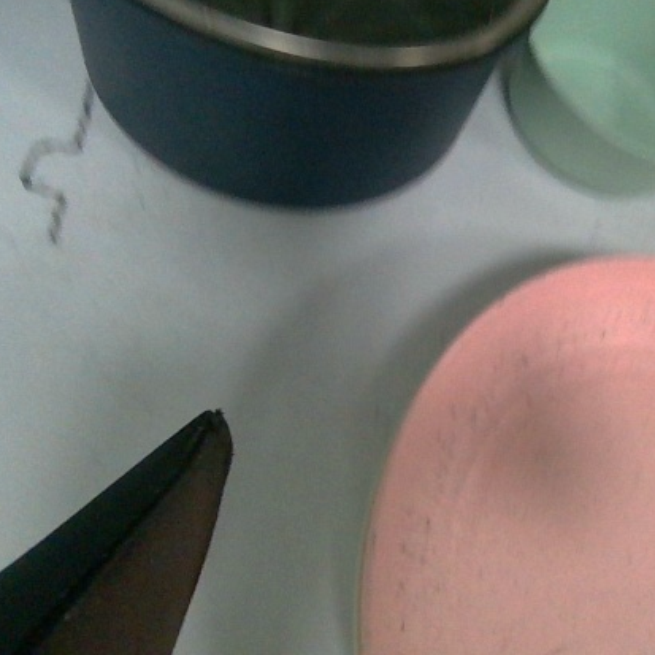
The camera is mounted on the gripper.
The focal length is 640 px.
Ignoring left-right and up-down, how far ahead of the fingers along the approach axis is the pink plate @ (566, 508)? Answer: 0.069 m
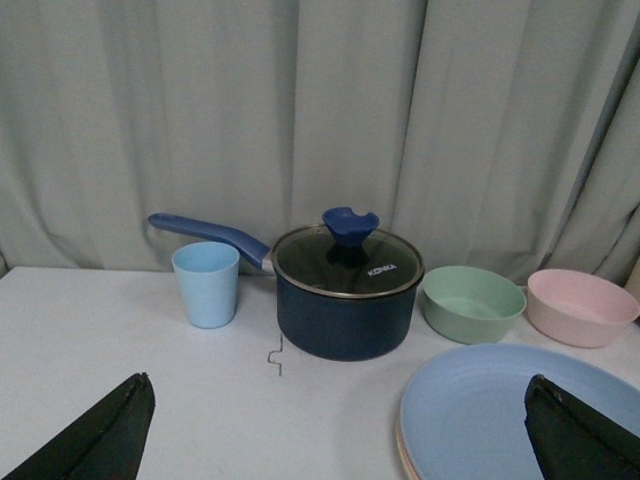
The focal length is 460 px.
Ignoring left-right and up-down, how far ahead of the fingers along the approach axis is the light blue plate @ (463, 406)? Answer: 0.236 m
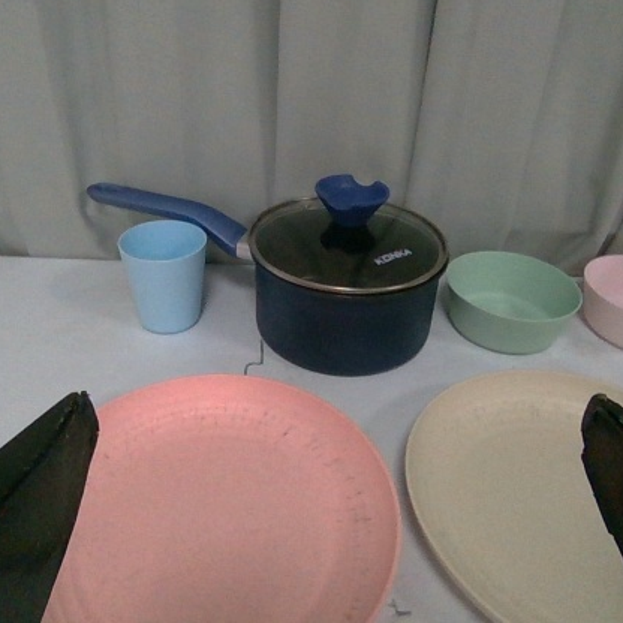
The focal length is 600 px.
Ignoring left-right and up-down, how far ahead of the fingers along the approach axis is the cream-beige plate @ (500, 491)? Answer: 0.191 m
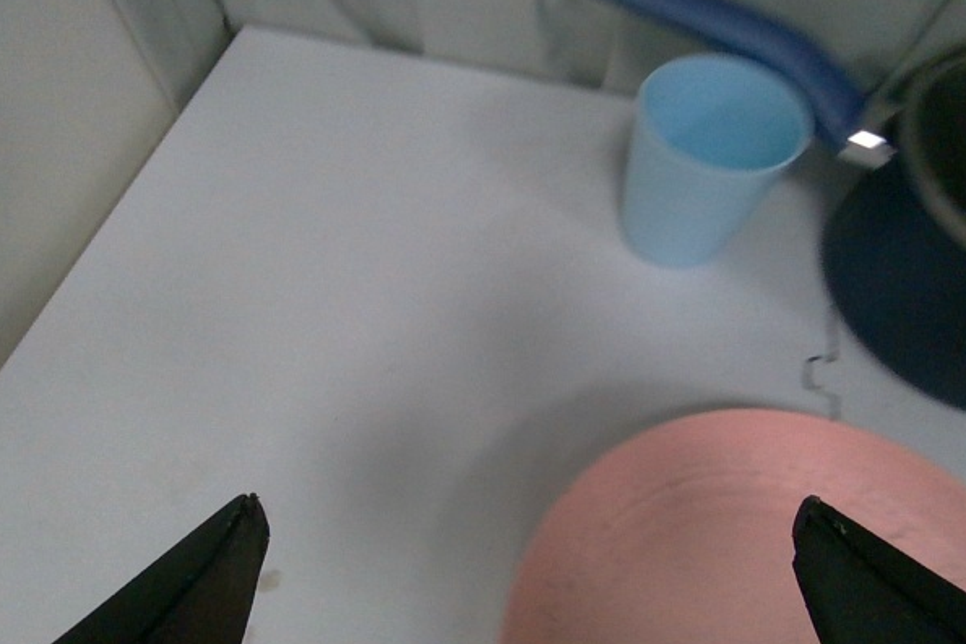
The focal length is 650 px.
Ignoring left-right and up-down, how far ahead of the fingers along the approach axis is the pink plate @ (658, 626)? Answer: 0.102 m
